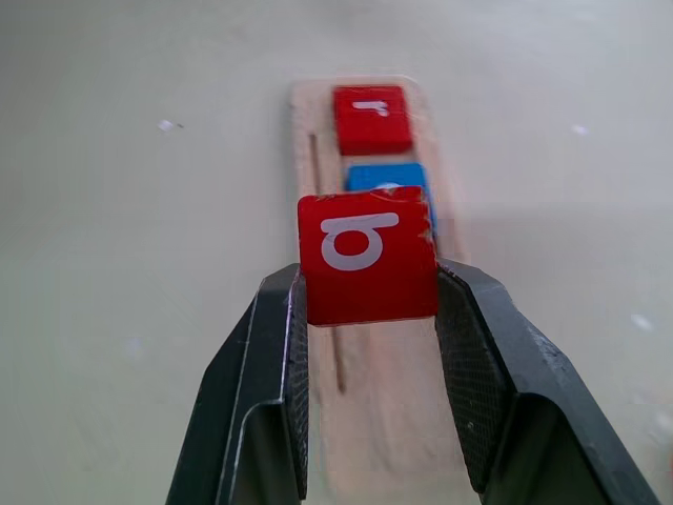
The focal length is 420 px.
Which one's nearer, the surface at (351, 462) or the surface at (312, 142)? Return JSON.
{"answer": "surface at (351, 462)"}
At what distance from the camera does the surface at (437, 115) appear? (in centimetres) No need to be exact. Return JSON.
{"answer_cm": 20}
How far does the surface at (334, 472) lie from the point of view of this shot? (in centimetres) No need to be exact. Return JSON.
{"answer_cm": 14}
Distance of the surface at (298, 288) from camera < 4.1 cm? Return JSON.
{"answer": false}
